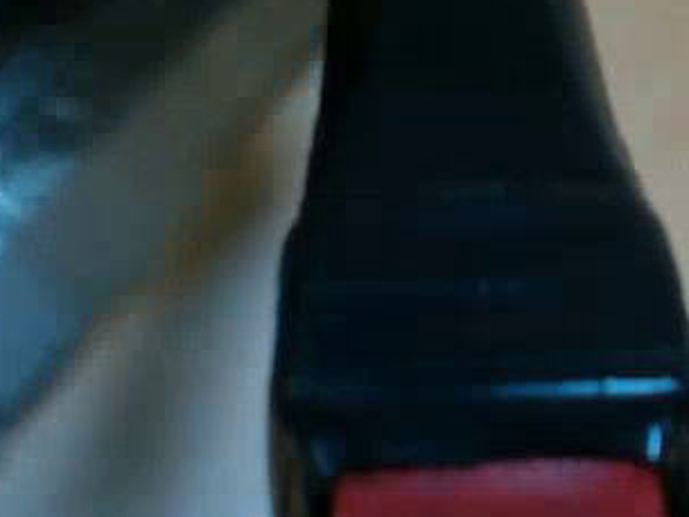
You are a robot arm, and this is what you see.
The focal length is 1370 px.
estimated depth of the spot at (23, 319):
9.8 inches
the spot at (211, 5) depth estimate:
10.2 inches
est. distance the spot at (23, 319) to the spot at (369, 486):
7.1 inches
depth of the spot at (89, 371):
10.9 inches
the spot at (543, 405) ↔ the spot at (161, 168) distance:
7.7 inches
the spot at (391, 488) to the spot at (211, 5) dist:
7.6 inches
